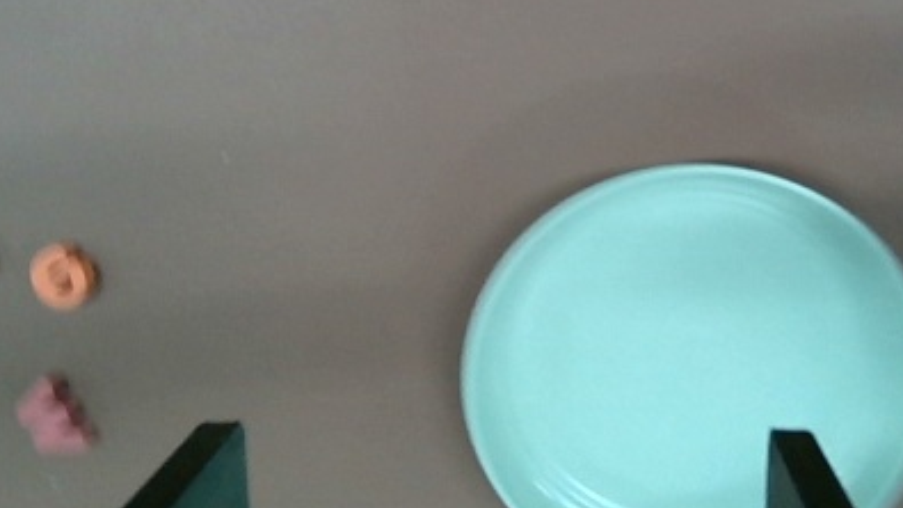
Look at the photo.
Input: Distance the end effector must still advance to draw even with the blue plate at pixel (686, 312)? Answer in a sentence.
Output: The forward distance from the fingertips along the approach axis to the blue plate is 8.6 in.
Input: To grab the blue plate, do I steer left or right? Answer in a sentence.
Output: In this image, the blue plate sits on the gripper's right.
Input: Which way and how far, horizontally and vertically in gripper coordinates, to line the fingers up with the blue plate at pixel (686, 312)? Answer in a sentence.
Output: The in-plane displacement from the gripper axis to the blue plate at pixel (686, 312) amounts to 2.5 in right and 1.8 in down.
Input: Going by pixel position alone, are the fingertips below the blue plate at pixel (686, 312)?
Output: Yes.
